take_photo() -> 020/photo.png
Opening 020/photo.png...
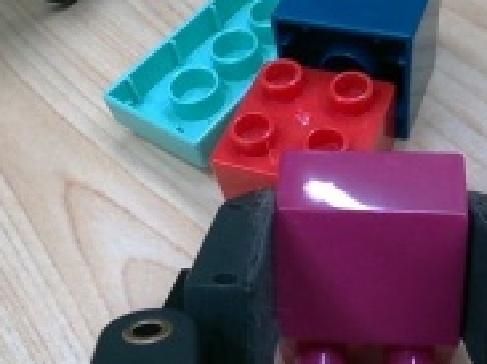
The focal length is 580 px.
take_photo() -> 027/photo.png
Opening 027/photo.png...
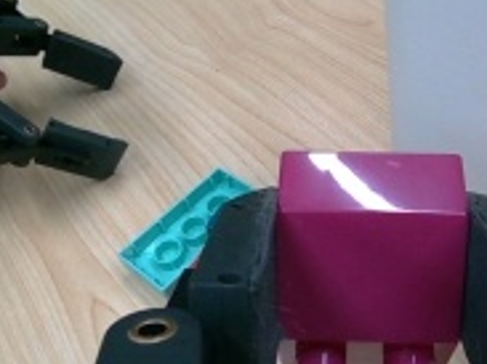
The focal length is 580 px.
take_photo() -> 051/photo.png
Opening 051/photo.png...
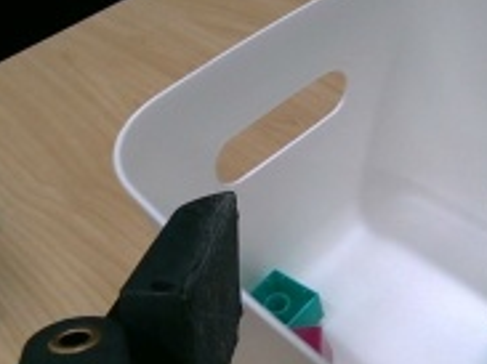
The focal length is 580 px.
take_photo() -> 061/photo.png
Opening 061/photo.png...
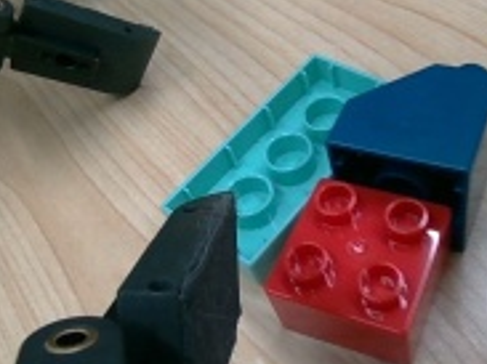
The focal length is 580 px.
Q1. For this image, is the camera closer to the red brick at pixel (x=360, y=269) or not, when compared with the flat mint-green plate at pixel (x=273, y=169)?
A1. yes

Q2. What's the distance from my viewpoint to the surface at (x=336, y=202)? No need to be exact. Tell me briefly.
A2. Maybe 5 in.

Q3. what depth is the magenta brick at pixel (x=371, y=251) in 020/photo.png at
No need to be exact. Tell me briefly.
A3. Roughly 3 in from the viewpoint.

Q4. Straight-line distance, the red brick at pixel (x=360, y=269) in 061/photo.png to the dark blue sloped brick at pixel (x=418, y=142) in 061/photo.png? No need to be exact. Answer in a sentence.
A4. It comes to 1 in.

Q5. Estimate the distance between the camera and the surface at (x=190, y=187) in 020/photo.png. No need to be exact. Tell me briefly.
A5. 6 in from the camera.

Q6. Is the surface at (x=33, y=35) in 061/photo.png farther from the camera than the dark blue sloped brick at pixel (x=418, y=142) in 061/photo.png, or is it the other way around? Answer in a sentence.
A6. The surface at (x=33, y=35) in 061/photo.png is the farther one.

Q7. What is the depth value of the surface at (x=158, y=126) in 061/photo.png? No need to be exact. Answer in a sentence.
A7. The depth is 7 in.

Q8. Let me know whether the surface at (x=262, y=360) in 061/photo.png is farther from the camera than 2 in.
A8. yes

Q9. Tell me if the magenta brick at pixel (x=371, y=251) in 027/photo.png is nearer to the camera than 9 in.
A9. yes

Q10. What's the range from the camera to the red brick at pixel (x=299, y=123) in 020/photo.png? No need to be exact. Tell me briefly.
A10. 5 in from the camera.

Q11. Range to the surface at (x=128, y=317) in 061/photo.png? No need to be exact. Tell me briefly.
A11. About 3 in from the camera.

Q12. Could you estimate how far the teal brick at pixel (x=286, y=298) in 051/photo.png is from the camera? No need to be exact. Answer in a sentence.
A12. It's 11 in away.

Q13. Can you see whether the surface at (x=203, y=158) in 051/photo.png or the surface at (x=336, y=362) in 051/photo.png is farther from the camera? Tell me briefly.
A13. The surface at (x=336, y=362) in 051/photo.png.

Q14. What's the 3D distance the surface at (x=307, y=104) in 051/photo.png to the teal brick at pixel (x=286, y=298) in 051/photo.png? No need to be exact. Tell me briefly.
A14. Best guess: 8 in.

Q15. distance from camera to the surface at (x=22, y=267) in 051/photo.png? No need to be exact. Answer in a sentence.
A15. I'd say 15 in.

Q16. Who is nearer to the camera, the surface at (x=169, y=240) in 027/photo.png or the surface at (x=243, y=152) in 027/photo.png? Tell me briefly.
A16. Going with the surface at (x=169, y=240) in 027/photo.png.

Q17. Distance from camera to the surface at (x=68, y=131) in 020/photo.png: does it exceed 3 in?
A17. yes

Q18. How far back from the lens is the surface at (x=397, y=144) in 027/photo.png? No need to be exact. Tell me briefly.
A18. Close to 8 in.

